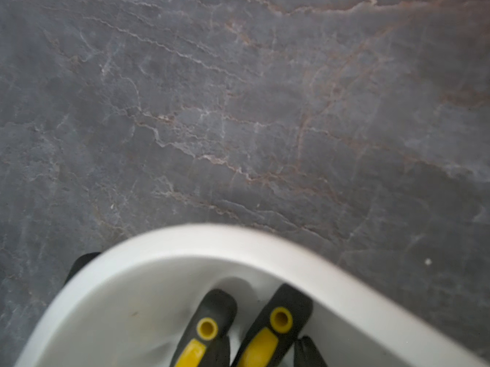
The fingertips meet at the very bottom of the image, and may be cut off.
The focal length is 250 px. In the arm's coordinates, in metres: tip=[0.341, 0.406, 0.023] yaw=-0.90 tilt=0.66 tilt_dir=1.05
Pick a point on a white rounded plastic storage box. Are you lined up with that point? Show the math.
White rounded plastic storage box: pixel (91, 366)
Where the gripper would land if lowered vertically: (263, 349)
Offset right in the picture ≈ -0.041 m
Offset up in the picture ≈ 0.005 m (measured parallel to the ground, though from here the point appears below the landing spot)
Picture right, in the arm's axes = (cos(yaw), sin(yaw)) = (cos(-0.90), sin(-0.90)) = (0.622, -0.783)
Picture up, in the arm's axes = (-sin(yaw), cos(yaw)) = (0.783, 0.622)
Move = offset right * picture right + offset up * picture up = -0.041 * (0.622, -0.783) + 0.005 * (0.783, 0.622) = (-0.022, 0.035) m
Goal = tip + move = (0.341, 0.406) + (-0.022, 0.035) = (0.319, 0.441) m
Distance to move = sqrt((-0.022)^2 + 0.035^2) = 0.041 m
Lined up (within 0.02 m)? 0.041 >= 0.02, so no
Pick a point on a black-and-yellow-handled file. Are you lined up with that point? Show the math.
Black-and-yellow-handled file: pixel (282, 318)
Where the gripper would land if lowered vertically: (263, 349)
Offset right in the picture ≈ 0.009 m
Offset up in the picture ≈ 0.012 m
Picture right, in the arm's axes = (cos(yaw), sin(yaw)) = (cos(-0.90), sin(-0.90)) = (0.622, -0.783)
Picture up, in the arm's axes = (-sin(yaw), cos(yaw)) = (0.783, 0.622)
Move = offset right * picture right + offset up * picture up = 0.009 * (0.622, -0.783) + 0.012 * (0.783, 0.622) = (0.015, 0.000) m
Goal = tip + move = (0.341, 0.406) + (0.015, 0.000) = (0.356, 0.406) m
Distance to move = sqrt(0.015^2 + 0.000^2) = 0.015 m
Lined up (within 0.02 m)? 0.015 < 0.02, so yes
